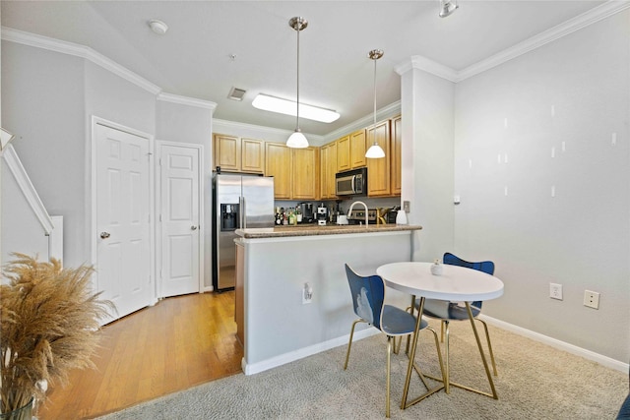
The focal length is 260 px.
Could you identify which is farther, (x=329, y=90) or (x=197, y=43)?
(x=329, y=90)

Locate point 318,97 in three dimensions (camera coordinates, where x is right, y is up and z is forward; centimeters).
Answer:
(5, 153, 360)

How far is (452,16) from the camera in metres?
2.11

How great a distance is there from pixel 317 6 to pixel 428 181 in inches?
75.2

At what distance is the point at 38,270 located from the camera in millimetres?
703

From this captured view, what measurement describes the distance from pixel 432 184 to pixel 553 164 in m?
0.98

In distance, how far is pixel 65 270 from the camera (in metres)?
0.74

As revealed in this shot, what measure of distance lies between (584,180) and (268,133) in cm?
429

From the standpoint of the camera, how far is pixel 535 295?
240 centimetres

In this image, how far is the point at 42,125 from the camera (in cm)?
238

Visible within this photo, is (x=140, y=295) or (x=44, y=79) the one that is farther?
(x=140, y=295)

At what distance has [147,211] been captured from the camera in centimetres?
330

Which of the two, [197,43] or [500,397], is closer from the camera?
[500,397]

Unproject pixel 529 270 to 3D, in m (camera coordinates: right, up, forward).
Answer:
(1.99, -0.56, 2.45)

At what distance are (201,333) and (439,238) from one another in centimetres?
264

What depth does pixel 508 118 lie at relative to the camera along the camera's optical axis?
2.57 metres

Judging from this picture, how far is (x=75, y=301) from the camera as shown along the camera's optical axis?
2.33 ft

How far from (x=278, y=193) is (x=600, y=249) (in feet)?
13.2

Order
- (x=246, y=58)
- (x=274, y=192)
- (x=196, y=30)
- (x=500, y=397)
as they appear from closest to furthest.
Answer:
1. (x=500, y=397)
2. (x=196, y=30)
3. (x=246, y=58)
4. (x=274, y=192)

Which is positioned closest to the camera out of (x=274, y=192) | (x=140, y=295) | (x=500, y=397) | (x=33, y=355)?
(x=33, y=355)

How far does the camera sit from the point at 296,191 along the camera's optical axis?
498cm

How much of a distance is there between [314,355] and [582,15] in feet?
11.2

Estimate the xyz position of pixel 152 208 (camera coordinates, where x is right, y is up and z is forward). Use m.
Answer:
(-2.08, 0.03, 3.37)
